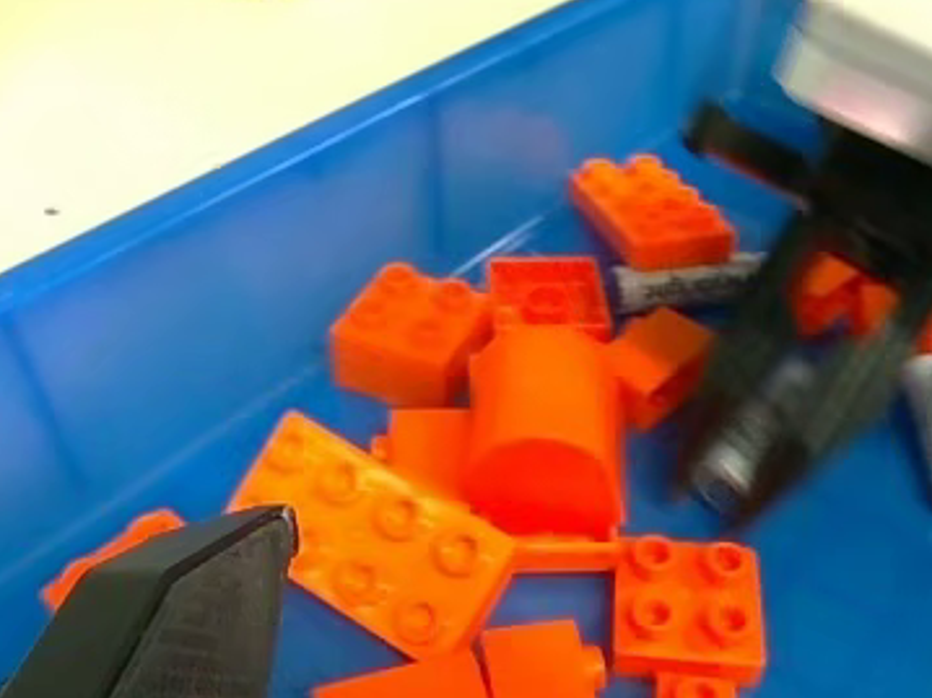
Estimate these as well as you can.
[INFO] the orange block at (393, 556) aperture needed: 2.9 cm.
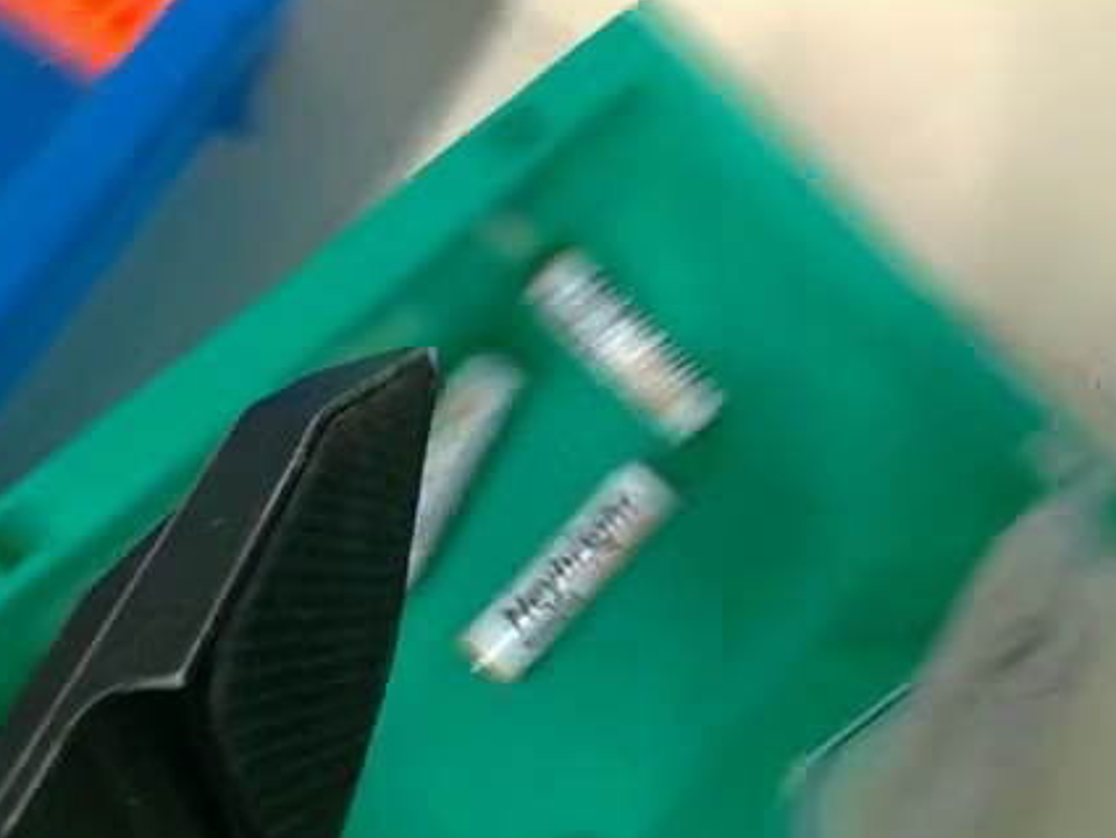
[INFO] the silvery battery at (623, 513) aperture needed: 1.3 cm.
